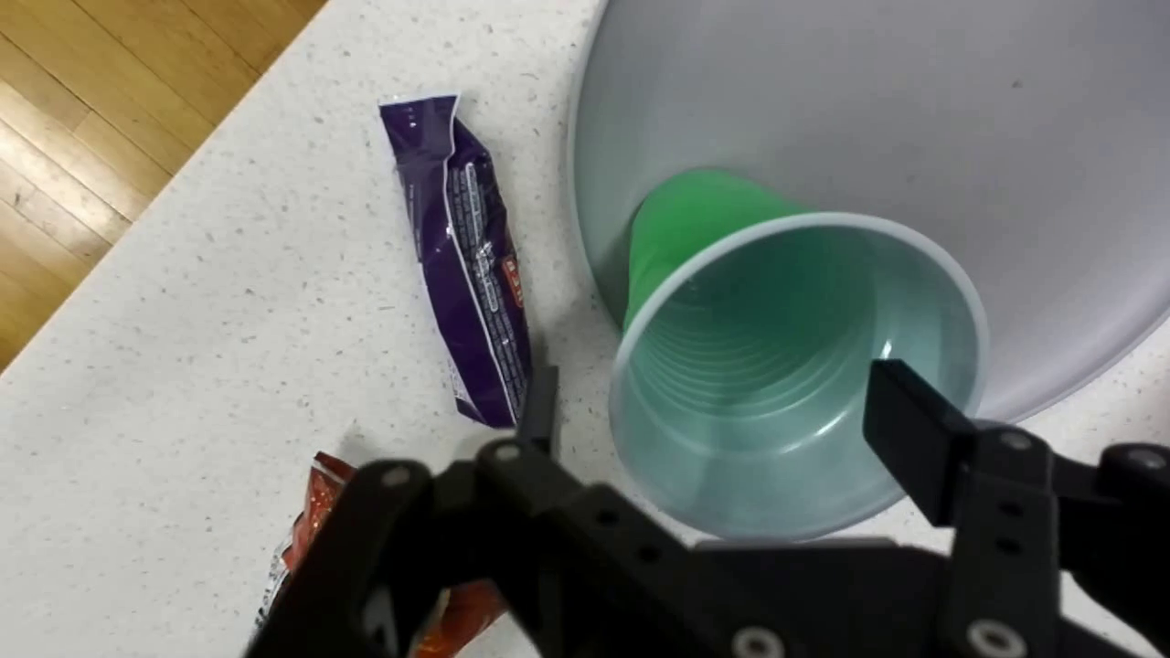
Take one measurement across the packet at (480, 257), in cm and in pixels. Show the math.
True span ≈ 3.5 cm
Edge pixels: (422, 272), (513, 249)
Span in the image = √((513 - 422)² + (272 - 249)²) = 94 px
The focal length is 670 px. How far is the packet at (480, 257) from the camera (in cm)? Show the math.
Depth = focal length × true span / span in the image = 670 × 3.5 / 94 = 24.9 cm
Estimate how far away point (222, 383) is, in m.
0.292
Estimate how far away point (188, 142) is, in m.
1.078
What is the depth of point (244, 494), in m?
0.318
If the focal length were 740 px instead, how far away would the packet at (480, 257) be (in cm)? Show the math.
Depth = focal length × true span / span in the image = 740 × 3.5 / 94 = 27.6 cm
